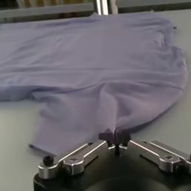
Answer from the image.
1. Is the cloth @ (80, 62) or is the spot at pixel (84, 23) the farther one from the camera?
the spot at pixel (84, 23)
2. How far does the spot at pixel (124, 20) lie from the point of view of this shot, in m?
~0.596 meters
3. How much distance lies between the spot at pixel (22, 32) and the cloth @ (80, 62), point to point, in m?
~0.288 meters
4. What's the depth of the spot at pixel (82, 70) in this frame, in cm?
~39.6 centimeters
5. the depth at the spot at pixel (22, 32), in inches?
~24.6 inches
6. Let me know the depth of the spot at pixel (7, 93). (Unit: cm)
~35.7 centimeters
